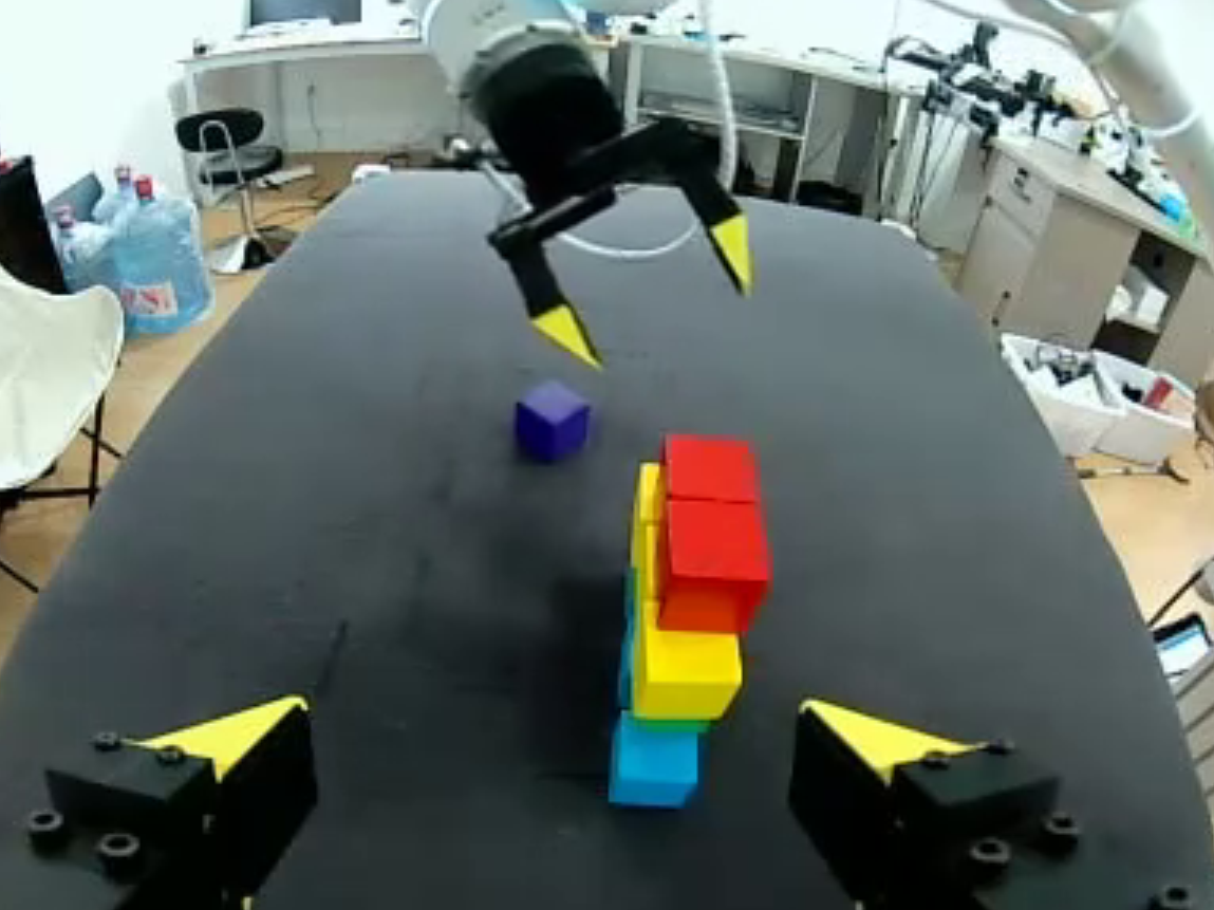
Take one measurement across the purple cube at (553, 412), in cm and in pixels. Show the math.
True size ~ 4.9 cm
Edge pixels: (553, 382), (553, 464)
Size in the image = 464 - 382 = 82 px
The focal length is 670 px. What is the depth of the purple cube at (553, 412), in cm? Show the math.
Distance from the camera = focal length * true size / size in the image = 670 * 4.9 / 82 = 40.0 cm
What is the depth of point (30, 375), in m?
1.071
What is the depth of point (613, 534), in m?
0.356
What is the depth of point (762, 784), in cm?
25.4
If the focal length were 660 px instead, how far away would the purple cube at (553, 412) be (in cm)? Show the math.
Distance from the camera = focal length * true size / size in the image = 660 * 4.9 / 82 = 39.4 cm
